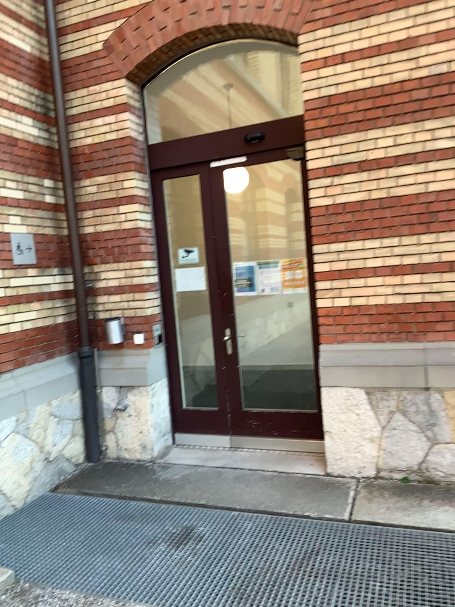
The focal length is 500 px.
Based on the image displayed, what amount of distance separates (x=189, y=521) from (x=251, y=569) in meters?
0.67

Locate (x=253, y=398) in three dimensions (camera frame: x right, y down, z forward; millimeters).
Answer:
(243, 908, 4500)

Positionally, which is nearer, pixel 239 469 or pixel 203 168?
pixel 239 469

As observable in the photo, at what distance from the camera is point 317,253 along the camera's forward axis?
3.86m

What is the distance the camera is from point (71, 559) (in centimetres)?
300

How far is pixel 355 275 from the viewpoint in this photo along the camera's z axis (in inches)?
149

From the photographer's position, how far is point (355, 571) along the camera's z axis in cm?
274

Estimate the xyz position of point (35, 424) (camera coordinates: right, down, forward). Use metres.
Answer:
(-1.52, 1.02, 4.02)

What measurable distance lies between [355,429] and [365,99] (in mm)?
2427

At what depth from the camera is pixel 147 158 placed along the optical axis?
14.9 feet

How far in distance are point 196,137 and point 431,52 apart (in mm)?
2003

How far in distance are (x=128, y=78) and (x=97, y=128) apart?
0.50 metres

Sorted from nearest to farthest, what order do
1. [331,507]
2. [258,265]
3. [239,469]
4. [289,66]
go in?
[331,507] → [239,469] → [258,265] → [289,66]

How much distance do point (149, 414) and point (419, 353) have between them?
7.84 ft

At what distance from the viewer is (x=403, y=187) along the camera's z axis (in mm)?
3600

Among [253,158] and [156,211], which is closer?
[253,158]

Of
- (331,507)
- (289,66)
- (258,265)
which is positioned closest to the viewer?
(331,507)

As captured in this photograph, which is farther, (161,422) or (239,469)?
(161,422)

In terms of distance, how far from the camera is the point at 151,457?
4.46m

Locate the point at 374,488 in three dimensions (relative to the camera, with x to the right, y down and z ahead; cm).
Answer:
(105, 135, 356)

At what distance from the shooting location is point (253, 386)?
4.48 meters

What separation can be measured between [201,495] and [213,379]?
117 centimetres

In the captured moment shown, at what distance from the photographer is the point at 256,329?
4.44 meters
